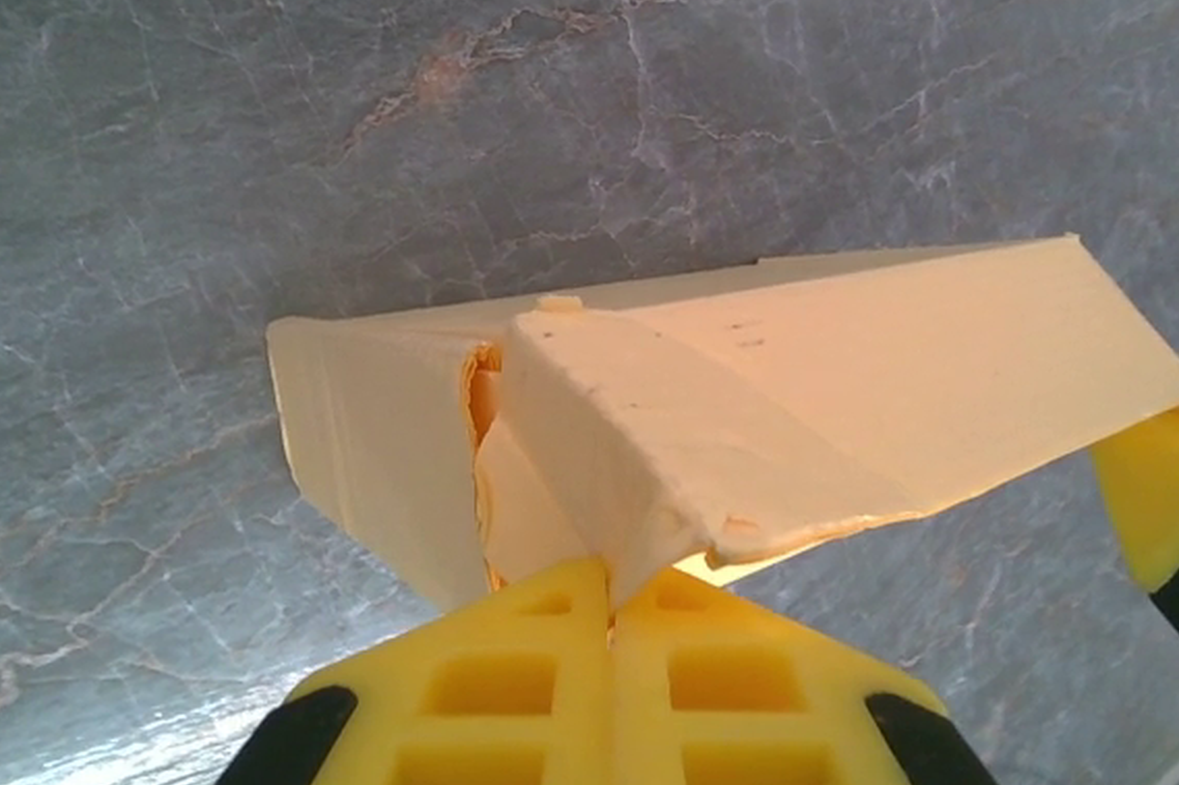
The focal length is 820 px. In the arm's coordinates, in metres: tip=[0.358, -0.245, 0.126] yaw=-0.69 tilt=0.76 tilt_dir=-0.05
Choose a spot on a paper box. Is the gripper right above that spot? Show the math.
Paper box: at (715, 423)
Going straight down, the gripper lands at: (485, 537)
Gap right in the picture: about 0.014 m
Gap up in the picture: about 0.019 m
Picture right, in the arm's axes = (cos(yaw), sin(yaw)) = (cos(-0.69), sin(-0.69)) = (0.771, -0.637)
Picture up, in the arm's axes = (-sin(yaw), cos(yaw)) = (0.637, 0.771)
Move = gap right * picture right + gap up * picture up = 0.014 * (0.771, -0.637) + 0.019 * (0.637, 0.771) = (0.023, 0.006) m
New position = tip + move = (0.358, -0.245) + (0.023, 0.006) = (0.381, -0.239) m
Distance to move = sqrt(0.023^2 + 0.006^2) = 0.024 m
Lined up (within 0.02 m)? 0.024 >= 0.02, so no
